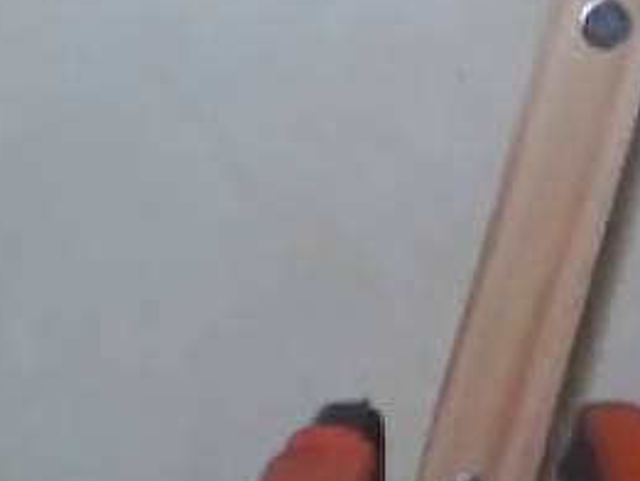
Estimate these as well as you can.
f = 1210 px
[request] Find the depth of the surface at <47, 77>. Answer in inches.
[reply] 8.5
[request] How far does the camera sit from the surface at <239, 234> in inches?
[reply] 8.1
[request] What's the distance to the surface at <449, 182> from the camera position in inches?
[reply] 7.7
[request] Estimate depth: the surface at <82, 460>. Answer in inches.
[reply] 8.4
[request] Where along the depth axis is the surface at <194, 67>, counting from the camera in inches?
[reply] 8.2
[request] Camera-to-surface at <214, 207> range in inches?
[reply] 8.1
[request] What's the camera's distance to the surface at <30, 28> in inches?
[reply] 8.5
